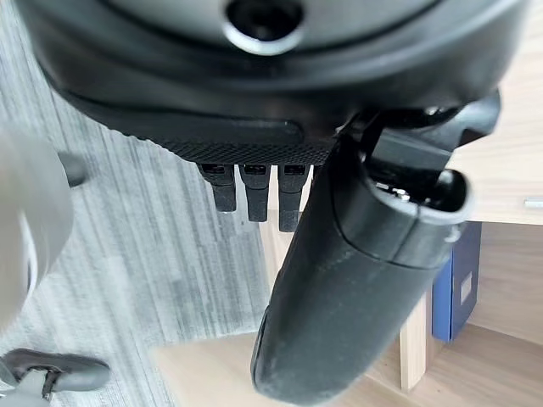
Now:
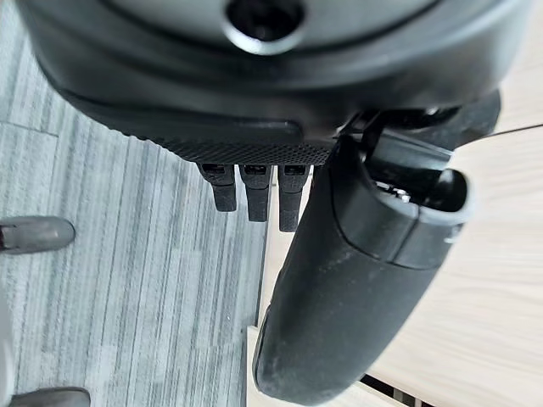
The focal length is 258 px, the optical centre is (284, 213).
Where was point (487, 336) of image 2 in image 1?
[505, 121]
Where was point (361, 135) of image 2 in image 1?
on the gripper
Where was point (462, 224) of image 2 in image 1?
on the gripper
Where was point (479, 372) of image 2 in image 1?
[495, 168]
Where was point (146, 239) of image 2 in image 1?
[103, 137]
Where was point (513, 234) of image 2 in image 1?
out of view
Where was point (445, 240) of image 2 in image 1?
on the gripper
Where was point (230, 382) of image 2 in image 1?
[248, 263]
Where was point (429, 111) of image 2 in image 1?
on the gripper
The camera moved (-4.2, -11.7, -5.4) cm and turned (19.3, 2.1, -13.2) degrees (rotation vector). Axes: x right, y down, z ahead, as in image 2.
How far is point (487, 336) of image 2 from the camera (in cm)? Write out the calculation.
In image 1: (505, 121)
Lens distortion: small
Without the rotation = (505, 121) rotated by (-19.3, -2.1, 13.2) degrees = (488, 260)
Shift in y = 260 - 336 = -76 px
Pixels from centre = 260 - 213 = 47 px
Depth = (focal length * move down - pixels from centre * move ahead) / shift = (258 * (-11.7) - 47 * (-5.4)) / (-76) = (-3018.6 - (-253.8)) / (-76) = -2764.8 / (-76) = 36.4 cm
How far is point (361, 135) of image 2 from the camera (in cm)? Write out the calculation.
In image 1: it moves with the camera, so can't triangulate
Depth: about 6.3 cm
